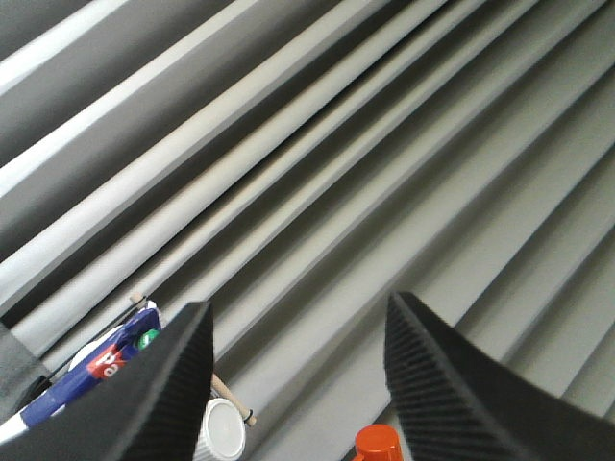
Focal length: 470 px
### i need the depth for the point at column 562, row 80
42 in

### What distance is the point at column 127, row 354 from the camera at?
12 in

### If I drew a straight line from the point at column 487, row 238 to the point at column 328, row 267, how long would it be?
13 in

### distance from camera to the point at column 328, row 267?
35 in

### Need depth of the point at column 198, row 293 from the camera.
31 in

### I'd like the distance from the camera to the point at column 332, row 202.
35 in

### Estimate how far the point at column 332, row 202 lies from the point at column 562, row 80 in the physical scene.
25 in

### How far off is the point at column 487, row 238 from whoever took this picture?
38 in

